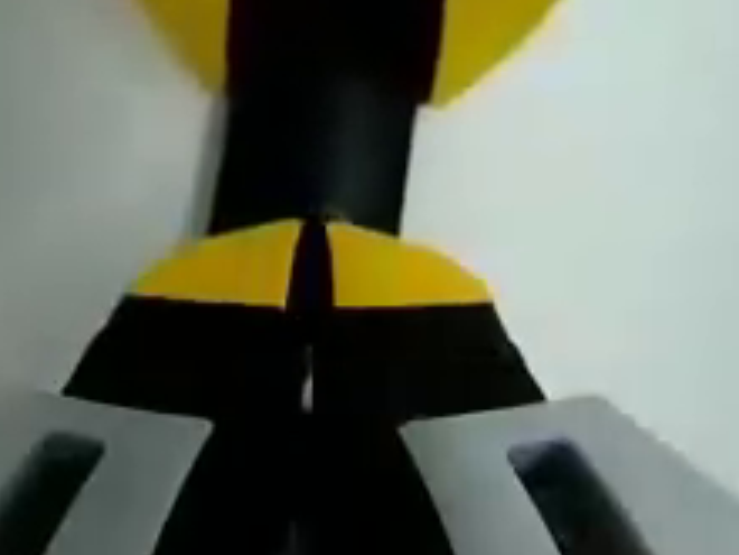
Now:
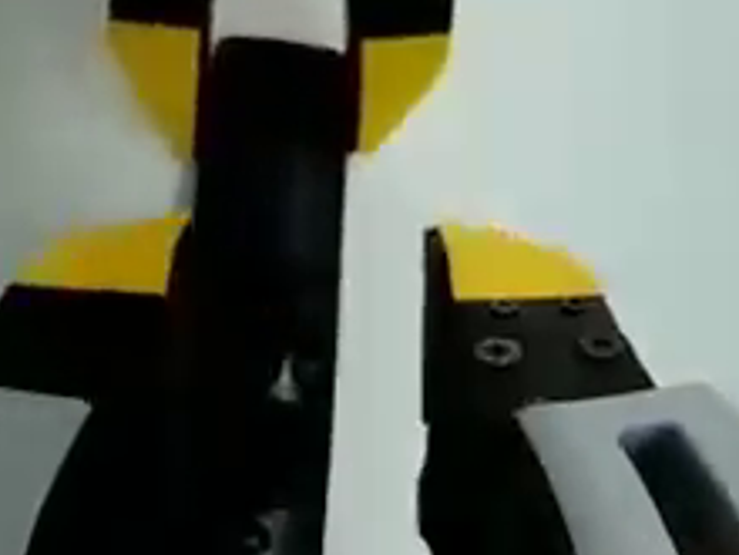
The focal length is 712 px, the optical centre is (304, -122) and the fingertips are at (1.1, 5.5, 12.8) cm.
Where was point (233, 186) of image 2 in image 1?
[272, 128]
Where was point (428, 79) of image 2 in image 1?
[533, 19]
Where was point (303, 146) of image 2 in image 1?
[364, 82]
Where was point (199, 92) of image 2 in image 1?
[233, 14]
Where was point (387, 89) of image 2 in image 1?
[478, 28]
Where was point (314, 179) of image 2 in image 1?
[374, 126]
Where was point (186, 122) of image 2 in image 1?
[215, 52]
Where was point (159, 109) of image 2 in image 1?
[181, 36]
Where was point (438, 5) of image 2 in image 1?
out of view
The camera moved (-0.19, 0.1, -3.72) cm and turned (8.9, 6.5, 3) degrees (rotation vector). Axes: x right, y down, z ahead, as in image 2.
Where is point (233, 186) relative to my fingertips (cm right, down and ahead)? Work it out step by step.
Same point in image 1: (272, 128)
Lens distortion: too large to triangulate
Depth by eye ~ 15.8 cm
Right of the camera ~ -1.7 cm
Down from the camera ~ 7.4 cm
From the fingertips = (right, down, depth) - fingertips = (-1.7, 7.4, 15.8) - (1.1, 5.5, 12.8) = (-2.8, 1.9, 3.0) cm
Is that point where the fingertips would close? no
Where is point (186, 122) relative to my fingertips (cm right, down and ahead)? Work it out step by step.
Same point in image 1: (215, 52)
Lens distortion: too large to triangulate
Depth by eye ~ 15.7 cm
Right of the camera ~ -2.7 cm
Down from the camera ~ 5.7 cm
From the fingertips = (right, down, depth) - fingertips = (-2.7, 5.7, 15.7) - (1.1, 5.5, 12.8) = (-3.8, 0.2, 2.9) cm
Is that point where the fingertips would close? no
